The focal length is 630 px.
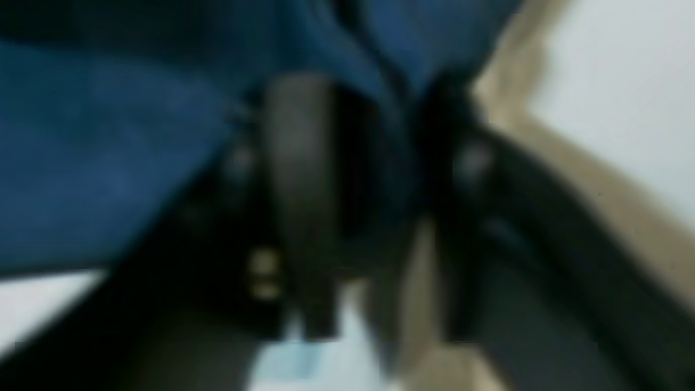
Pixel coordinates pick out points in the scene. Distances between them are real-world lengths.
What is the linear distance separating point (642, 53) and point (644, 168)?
22 mm

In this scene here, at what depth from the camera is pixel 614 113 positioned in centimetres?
11.5

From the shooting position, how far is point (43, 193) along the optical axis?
11.3 centimetres

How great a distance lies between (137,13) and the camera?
0.114 m

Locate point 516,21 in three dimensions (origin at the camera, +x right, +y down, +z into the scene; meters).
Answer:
(0.031, -0.032, 0.113)

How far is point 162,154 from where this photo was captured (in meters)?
0.111

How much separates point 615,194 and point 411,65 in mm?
47

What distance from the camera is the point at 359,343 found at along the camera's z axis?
0.385ft

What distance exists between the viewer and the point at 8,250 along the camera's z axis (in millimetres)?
113

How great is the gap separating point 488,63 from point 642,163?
0.036 meters

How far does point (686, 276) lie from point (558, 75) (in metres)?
0.045

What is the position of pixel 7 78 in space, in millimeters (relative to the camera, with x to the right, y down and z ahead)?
(-61, -21, 115)

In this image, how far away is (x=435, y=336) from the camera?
0.117 m

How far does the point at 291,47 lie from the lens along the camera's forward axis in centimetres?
10.8

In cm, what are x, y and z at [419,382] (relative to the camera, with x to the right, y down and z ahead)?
(1.4, 3.5, 11.7)

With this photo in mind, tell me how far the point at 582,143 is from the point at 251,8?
0.066 metres

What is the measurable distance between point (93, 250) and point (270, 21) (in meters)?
0.051

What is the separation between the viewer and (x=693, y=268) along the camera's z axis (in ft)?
0.379
